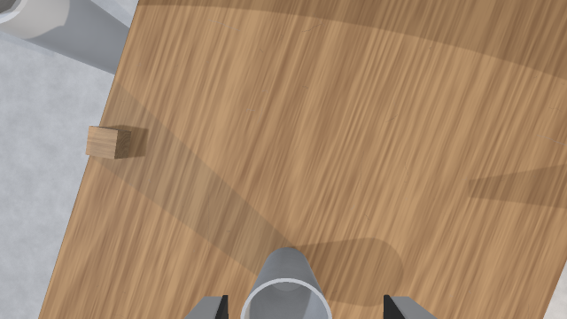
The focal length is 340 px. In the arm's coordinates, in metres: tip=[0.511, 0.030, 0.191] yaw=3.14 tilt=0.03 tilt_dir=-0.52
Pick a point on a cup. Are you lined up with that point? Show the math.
Cup: pixel (286, 293)
Where the gripper would land: (293, 197)
Offset right in the picture ≈ -0.008 m
Offset up in the picture ≈ -0.106 m
Picture right, in the arm's axes = (cos(yaw), sin(yaw)) = (cos(3.14), sin(3.14)) = (-1.000, 0.002)
Picture up, in the arm's axes = (-sin(yaw), cos(yaw)) = (-0.002, -1.000)
Move = offset right × picture right + offset up × picture up = -0.008 × (-1.000, 0.002) + (-0.106) × (-0.002, -1.000) = (0.008, 0.106) m
Goal = tip + move = (0.511, 0.030) + (0.008, 0.106) = (0.519, 0.136) m
Length of the move = √(0.008² + 0.106²) = 0.106 m
Lined up (within 0.02 m)? 0.106 ≥ 0.02, so no
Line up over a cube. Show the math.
Cube: pixel (108, 143)
Where the gripper would land: (293, 197)
Offset right in the picture ≈ -0.191 m
Offset up in the picture ≈ 0.059 m
Picture right, in the arm's axes = (cos(yaw), sin(yaw)) = (cos(3.14), sin(3.14)) = (-1.000, 0.002)
Picture up, in the arm's axes = (-sin(yaw), cos(yaw)) = (-0.002, -1.000)
Move = offset right × picture right + offset up × picture up = -0.191 × (-1.000, 0.002) + 0.059 × (-0.002, -1.000) = (0.191, -0.059) m
Goal = tip + move = (0.511, 0.030) + (0.191, -0.059) = (0.702, -0.029) m
Length of the move = √(0.191² + (-0.059)²) = 0.200 m
Lined up already (within 0.02 m)? 0.200 ≥ 0.02, so no
